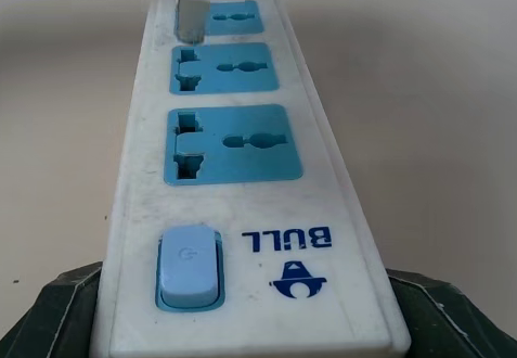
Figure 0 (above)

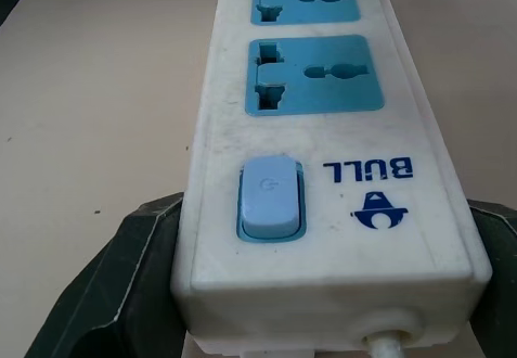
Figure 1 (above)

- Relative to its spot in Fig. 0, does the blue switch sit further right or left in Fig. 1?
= right
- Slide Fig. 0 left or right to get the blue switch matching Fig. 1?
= right
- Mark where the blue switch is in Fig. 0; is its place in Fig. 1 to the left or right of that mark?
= right
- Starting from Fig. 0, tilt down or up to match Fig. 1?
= down
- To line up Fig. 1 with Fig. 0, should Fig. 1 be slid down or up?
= down
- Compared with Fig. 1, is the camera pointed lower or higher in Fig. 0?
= higher
